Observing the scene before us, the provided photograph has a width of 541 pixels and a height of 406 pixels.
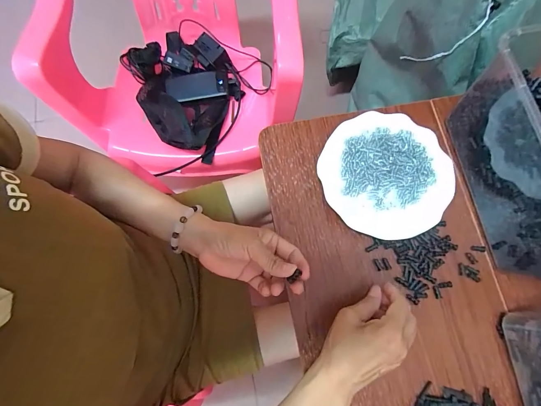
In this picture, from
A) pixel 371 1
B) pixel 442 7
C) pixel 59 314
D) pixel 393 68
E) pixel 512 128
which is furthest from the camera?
pixel 371 1

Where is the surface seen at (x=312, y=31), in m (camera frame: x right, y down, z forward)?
(0.153, -0.627, 1.038)

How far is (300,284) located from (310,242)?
9.4 cm

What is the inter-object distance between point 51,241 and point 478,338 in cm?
49.4

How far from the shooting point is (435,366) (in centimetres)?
36.5

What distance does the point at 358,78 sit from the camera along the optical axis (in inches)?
31.06

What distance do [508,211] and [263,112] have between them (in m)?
0.51

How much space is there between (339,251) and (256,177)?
0.705 ft

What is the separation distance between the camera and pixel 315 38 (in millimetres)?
1034

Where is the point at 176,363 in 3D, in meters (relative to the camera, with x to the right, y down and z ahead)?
(-0.146, 0.250, 0.444)

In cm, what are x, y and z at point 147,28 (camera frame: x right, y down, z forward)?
(-29.5, -41.9, 68.2)

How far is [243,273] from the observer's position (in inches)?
14.38

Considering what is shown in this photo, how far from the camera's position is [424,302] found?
1.250 feet

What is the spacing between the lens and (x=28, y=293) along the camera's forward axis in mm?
215

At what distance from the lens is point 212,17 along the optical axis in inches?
26.91

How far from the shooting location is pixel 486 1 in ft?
1.26

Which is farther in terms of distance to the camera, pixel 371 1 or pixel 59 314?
pixel 371 1

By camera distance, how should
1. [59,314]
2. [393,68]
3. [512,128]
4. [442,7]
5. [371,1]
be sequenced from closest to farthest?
1. [59,314]
2. [512,128]
3. [442,7]
4. [393,68]
5. [371,1]

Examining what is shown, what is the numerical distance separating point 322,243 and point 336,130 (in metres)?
0.16

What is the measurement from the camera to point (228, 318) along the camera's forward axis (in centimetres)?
47.4

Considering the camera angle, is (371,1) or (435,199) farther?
(371,1)

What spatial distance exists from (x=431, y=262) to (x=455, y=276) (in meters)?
0.04

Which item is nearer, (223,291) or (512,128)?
(512,128)
